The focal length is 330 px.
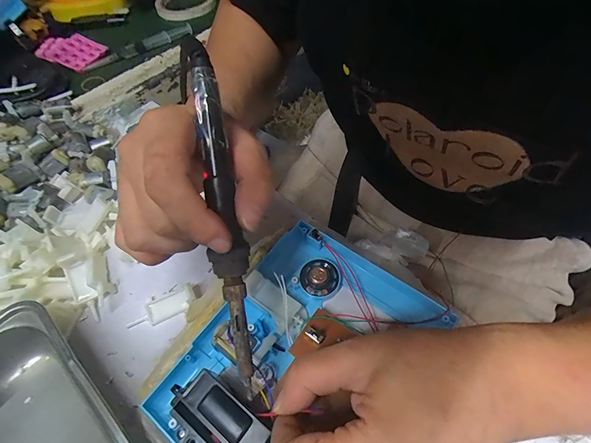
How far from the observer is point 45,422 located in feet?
0.73

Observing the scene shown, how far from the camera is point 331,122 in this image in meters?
0.42

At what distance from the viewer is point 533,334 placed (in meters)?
0.16

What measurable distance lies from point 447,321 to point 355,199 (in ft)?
0.60

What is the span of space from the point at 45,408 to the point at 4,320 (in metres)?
0.07

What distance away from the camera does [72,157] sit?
1.126 ft

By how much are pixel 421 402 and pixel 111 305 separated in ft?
0.81

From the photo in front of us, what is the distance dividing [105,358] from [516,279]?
380mm

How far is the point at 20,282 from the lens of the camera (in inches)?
10.10

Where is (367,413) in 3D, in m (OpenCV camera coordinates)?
(0.030, 0.079, 0.134)

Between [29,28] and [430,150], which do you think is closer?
[430,150]

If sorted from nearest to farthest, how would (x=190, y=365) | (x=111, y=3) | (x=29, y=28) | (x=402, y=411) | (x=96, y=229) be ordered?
(x=402, y=411) → (x=190, y=365) → (x=96, y=229) → (x=29, y=28) → (x=111, y=3)

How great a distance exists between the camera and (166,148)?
15.1 cm

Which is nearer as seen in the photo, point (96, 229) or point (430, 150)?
point (430, 150)

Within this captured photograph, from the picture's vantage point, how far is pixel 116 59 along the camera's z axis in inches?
18.19

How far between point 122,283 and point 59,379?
0.257 ft

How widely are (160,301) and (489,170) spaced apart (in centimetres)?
26.1

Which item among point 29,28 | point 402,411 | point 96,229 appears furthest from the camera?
point 29,28

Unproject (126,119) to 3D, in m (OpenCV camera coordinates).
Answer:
(-0.203, -0.123, 0.391)

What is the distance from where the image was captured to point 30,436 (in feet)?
0.72

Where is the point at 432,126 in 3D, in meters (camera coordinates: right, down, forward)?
(0.084, -0.058, 0.199)

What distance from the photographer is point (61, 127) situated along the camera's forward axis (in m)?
0.36

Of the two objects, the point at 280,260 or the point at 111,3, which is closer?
the point at 280,260
